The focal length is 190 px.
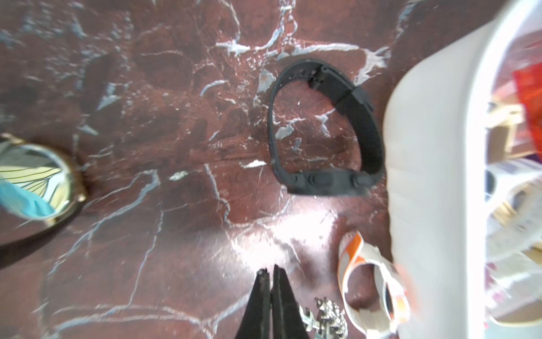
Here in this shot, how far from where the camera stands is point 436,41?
0.127m

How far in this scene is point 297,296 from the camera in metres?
0.143

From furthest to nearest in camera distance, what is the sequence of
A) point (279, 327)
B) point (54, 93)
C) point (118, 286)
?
point (118, 286)
point (54, 93)
point (279, 327)

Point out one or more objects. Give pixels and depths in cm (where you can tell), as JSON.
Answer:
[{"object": "white-and-orange watch", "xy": [369, 287], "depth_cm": 15.0}, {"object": "black watch", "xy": [322, 132], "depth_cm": 12.7}, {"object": "silver chain watch", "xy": [325, 317]}]

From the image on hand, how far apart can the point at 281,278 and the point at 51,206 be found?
0.416 ft

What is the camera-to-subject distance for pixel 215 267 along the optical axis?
5.23 inches

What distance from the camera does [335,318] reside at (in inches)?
4.41

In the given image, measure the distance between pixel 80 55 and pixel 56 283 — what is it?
5.27 inches

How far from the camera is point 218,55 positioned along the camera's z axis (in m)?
0.114

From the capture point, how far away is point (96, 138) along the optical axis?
0.113m

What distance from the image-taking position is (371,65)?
12.5 centimetres

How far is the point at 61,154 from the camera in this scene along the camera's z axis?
0.354 feet

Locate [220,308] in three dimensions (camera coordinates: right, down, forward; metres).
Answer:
(-0.037, 0.095, 0.138)

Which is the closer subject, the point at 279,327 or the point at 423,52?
the point at 279,327

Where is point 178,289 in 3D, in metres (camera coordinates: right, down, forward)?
(-0.065, 0.079, 0.132)

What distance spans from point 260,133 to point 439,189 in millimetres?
96

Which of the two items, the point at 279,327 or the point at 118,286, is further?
the point at 118,286

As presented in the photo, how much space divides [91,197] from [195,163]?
0.066 meters
